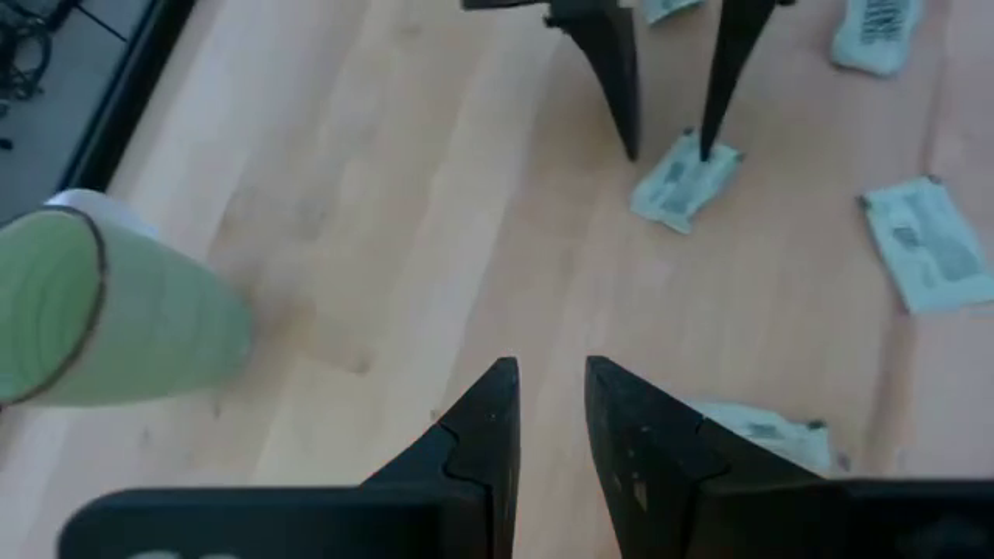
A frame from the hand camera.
1. Left/right offset of the pale green sachet at [923, 233] with respect to the end effector?
A) left by 6.9 in
B) right by 6.9 in
B) right by 6.9 in
2. If we only count the gripper's forward direction, how far is the pale green sachet at [923, 233] from the fingertips?
A) 4.7 in
B) 1.0 in
C) 2.1 in
A) 4.7 in
